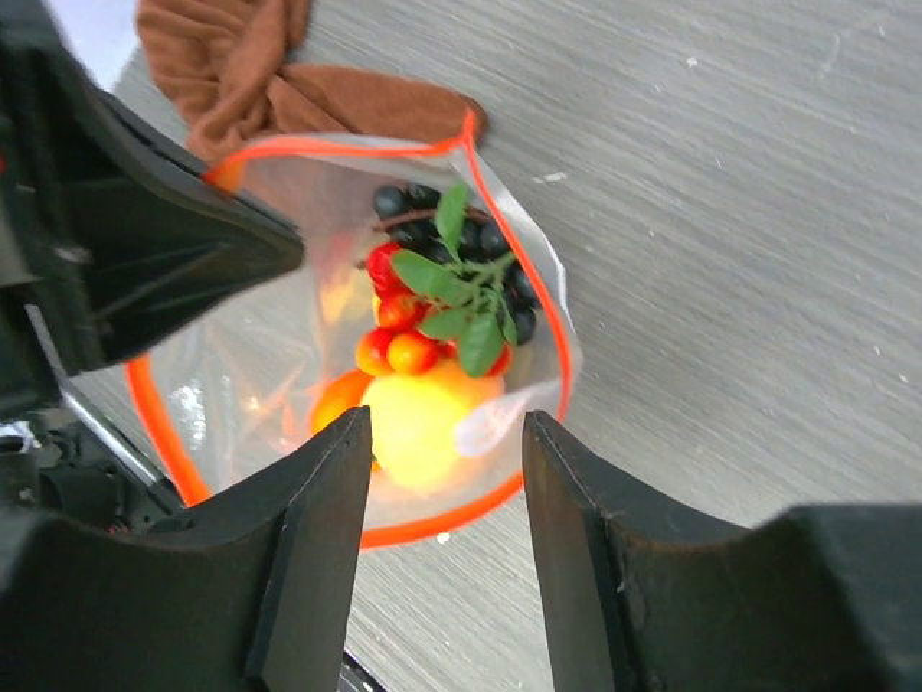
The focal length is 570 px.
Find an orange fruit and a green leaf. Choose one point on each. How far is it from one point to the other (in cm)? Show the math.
Orange fruit: pixel (372, 345), depth ≈ 29.5 cm
Green leaf: pixel (481, 338), depth ≈ 28.7 cm
Difference in the image plane ≈ 5.7 cm
Depth difference = 29.5 - 28.7 = 0.8 cm
Total distance = √(difference in the image plane² + depth difference²) = √(5.7² + 0.8²) = 5.8 cm
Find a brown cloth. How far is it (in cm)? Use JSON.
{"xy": [216, 51], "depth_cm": 48.3}
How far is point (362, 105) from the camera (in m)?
0.452
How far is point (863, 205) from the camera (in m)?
0.350
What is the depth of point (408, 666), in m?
0.402
